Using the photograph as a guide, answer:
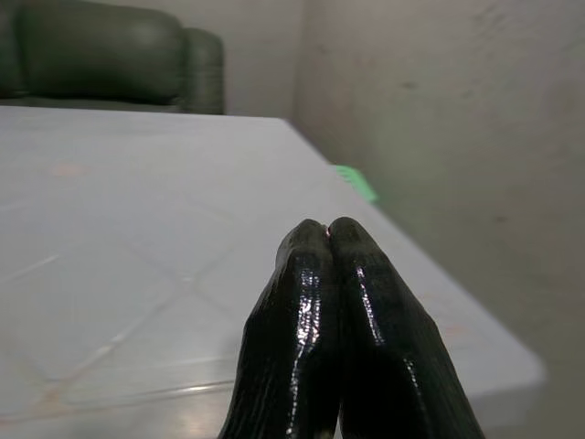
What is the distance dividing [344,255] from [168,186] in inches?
16.66

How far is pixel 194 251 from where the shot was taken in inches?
13.12

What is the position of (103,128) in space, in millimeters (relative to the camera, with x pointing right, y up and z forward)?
(-422, 198, 824)

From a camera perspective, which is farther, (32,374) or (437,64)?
(437,64)

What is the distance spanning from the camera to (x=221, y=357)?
8.92 inches

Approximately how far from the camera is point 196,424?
0.607ft

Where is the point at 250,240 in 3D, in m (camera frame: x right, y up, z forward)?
(-0.040, -0.023, 0.359)

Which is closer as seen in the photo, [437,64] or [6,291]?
[6,291]

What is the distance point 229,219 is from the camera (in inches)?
15.64

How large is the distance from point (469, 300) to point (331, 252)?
0.272m

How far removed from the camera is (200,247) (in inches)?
13.35

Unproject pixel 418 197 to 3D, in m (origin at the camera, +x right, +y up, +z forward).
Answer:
(0.301, 0.047, 0.879)

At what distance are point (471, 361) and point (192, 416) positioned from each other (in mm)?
180

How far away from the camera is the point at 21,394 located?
0.634 feet

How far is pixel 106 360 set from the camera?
0.709ft

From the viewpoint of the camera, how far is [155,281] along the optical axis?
0.288m

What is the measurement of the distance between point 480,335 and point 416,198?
64.6 centimetres

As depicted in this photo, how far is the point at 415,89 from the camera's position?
0.881m

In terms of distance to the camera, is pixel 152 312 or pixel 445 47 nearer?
pixel 152 312

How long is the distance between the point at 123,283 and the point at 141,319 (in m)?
0.047

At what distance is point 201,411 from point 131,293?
0.116 metres

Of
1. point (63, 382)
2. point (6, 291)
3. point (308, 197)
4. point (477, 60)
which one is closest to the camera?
point (63, 382)

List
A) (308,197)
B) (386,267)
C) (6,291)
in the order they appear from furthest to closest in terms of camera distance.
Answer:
1. (308,197)
2. (6,291)
3. (386,267)
